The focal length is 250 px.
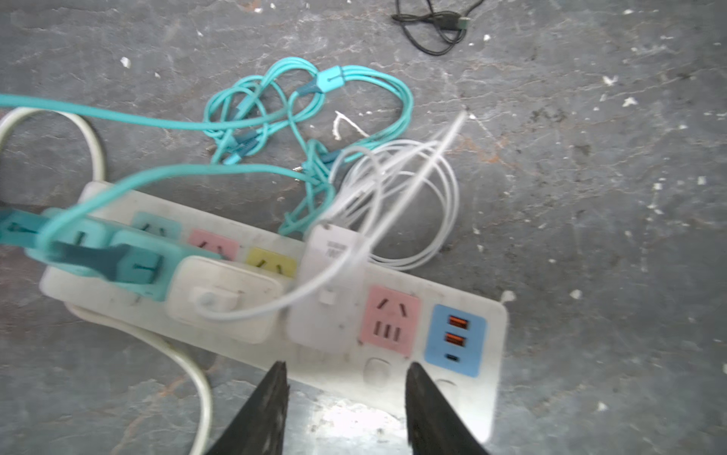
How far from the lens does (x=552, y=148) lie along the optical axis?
0.702 feet

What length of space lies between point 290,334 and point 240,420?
4.4 centimetres

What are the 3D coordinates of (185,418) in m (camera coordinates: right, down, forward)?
(-0.115, 0.126, 0.179)

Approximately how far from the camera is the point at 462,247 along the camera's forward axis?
0.199 meters

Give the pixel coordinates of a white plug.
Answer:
(326,291)

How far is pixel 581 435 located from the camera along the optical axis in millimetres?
175

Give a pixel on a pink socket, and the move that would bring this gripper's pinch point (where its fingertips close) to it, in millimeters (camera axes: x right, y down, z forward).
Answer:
[389,318], offset (26, 4, 66)

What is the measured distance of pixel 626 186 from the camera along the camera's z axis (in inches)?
8.16

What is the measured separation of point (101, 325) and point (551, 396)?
1.090 feet

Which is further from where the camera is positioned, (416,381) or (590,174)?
(590,174)

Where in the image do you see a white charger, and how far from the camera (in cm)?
(225,299), 10.5 cm

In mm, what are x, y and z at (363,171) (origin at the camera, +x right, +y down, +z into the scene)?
(11, -41, 205)

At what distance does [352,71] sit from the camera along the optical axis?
213 mm

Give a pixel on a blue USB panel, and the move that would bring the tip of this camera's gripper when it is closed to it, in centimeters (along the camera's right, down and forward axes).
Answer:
[456,339], offset (6.8, 1.5, 6.4)

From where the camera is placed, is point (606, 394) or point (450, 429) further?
point (606, 394)

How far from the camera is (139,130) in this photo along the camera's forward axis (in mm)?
220

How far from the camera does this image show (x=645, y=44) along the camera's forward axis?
23.2 centimetres

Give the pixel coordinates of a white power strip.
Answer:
(453, 397)

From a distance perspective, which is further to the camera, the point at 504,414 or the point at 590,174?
the point at 590,174

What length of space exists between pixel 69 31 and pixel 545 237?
45.8 centimetres

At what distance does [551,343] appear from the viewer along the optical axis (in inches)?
7.31

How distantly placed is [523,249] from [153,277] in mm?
241
